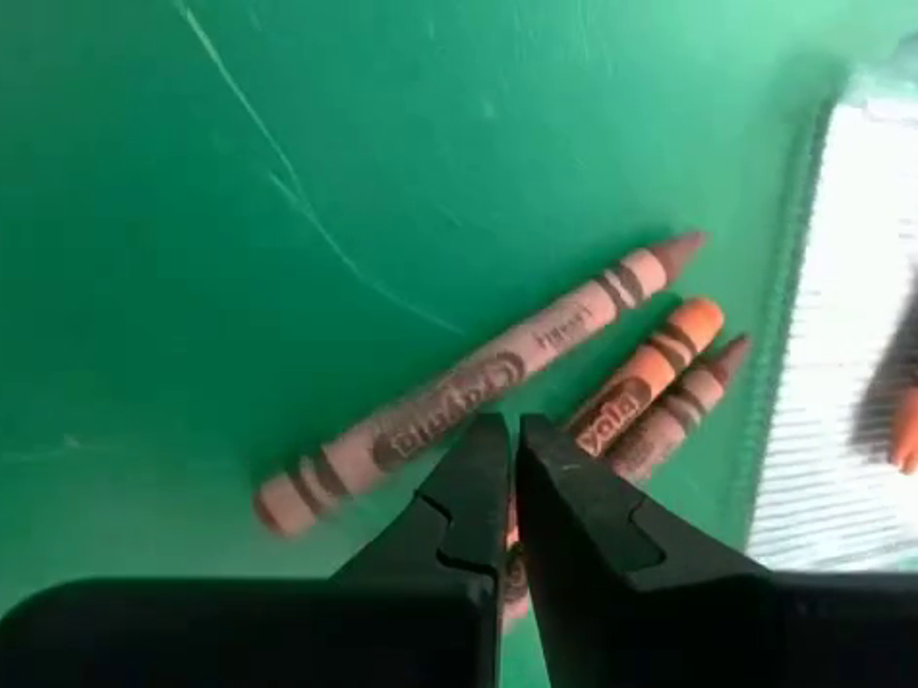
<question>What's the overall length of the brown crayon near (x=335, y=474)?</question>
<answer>approx. 9.4 cm</answer>
